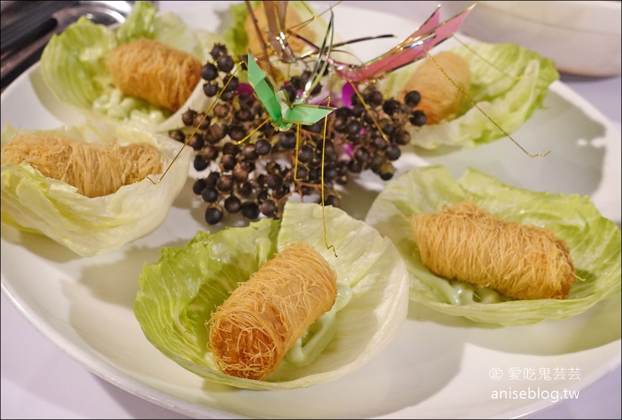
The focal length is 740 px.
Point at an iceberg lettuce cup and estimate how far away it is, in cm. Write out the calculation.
Location: (244, 256)
Edges: (134, 304), (408, 287)
Size in the image = √((408 - 134)² + (304 - 287)²) = 275 px
Real size ≈ 12.1 cm
Depth = focal length · real size / size in the image = 740 · 12.1 / 275 = 32.6 cm
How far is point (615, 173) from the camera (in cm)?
41.9
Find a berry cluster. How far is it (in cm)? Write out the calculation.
Location: (291, 153)
Edges: (173, 137), (424, 122)
Size in the image = √((424 - 173)² + (137 - 122)²) = 251 px
Real size ≈ 13.0 cm
Depth = focal length · real size / size in the image = 740 · 13.0 / 251 = 38.3 cm
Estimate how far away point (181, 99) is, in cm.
42.0
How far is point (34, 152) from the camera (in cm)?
34.2
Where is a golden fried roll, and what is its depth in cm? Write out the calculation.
Location: (494, 253)
Edges: (412, 228), (575, 277)
Size in the image = √((575 - 412)² + (277 - 228)²) = 170 px
Real size ≈ 7.9 cm
Depth = focal length · real size / size in the image = 740 · 7.9 / 170 = 34.4 cm
